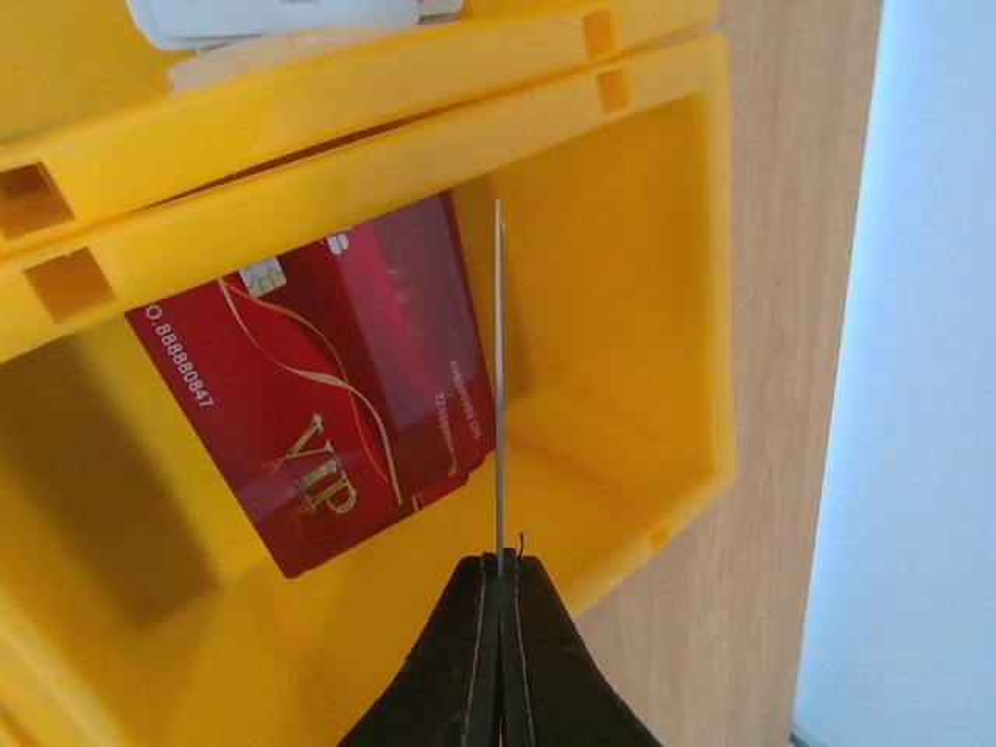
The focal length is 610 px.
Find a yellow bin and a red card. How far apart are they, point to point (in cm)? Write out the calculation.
Yellow bin: pixel (153, 629), depth: about 16.1 cm
Red card: pixel (322, 369), depth: about 14.3 cm
Gap across the image: about 8.6 cm
Depth gap = 16.1 - 14.3 = 1.8 cm
Total distance = sqrt(gap across the image^2 + depth gap^2) = sqrt(8.6^2 + 1.8^2) = 8.8 cm
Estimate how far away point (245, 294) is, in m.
0.128
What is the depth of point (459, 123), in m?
0.093
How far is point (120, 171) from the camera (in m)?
0.070
